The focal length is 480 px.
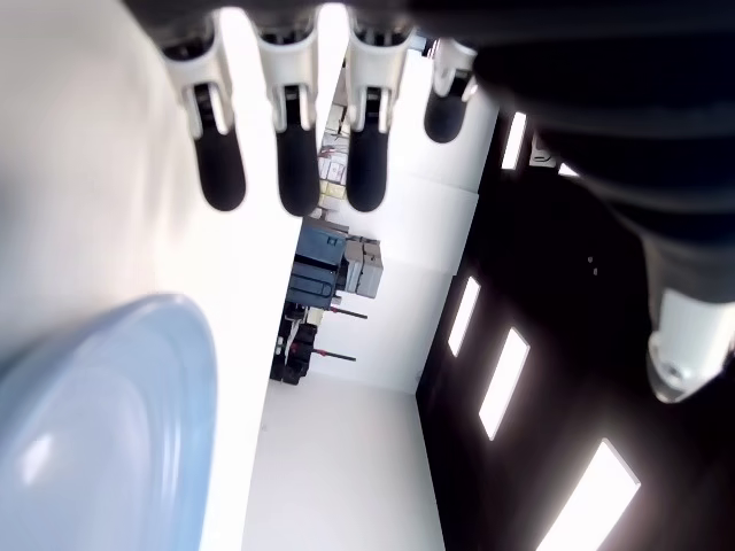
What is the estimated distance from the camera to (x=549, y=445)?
2.983 m

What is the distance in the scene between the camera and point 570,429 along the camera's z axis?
283.6 centimetres

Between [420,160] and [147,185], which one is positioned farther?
[420,160]

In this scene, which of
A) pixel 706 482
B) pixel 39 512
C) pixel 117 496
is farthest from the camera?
pixel 706 482

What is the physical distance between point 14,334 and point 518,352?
3.774 m

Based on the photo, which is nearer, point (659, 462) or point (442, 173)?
point (659, 462)

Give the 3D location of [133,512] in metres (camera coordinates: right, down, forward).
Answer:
(-0.069, 0.070, 0.115)

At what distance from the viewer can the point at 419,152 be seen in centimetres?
452.1

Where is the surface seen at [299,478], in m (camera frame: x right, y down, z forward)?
(-0.567, 1.721, 3.842)

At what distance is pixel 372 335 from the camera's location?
203.08 inches

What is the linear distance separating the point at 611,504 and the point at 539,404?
114.1cm

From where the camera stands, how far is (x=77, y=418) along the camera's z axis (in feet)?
0.279

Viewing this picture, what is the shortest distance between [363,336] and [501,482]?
2303 mm

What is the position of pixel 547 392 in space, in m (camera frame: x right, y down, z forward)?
(1.290, 0.809, 3.161)

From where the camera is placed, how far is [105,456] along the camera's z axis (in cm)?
9.8

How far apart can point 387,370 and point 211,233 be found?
5263mm

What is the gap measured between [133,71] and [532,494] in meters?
3.547

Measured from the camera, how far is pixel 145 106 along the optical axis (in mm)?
97

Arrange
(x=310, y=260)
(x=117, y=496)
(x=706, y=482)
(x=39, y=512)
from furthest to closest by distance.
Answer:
(x=310, y=260) → (x=706, y=482) → (x=117, y=496) → (x=39, y=512)

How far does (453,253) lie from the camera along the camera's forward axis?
488.7 cm

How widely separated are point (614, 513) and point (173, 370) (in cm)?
275.6

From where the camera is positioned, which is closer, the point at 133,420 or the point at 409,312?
the point at 133,420

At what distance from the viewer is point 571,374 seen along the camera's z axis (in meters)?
2.963
